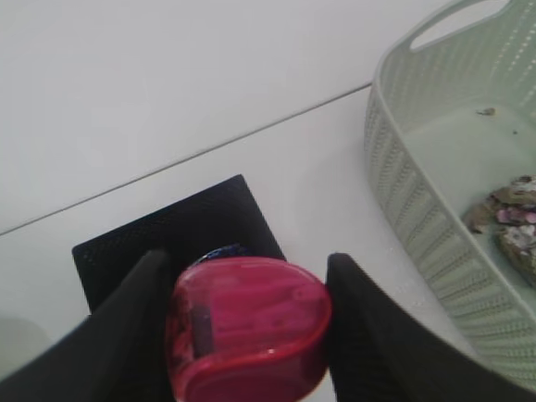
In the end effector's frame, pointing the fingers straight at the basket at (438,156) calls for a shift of 5.0 inches to the right and 1.1 inches down.
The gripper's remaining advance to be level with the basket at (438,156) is 7.3 inches.
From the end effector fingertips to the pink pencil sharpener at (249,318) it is 1.0 inches.
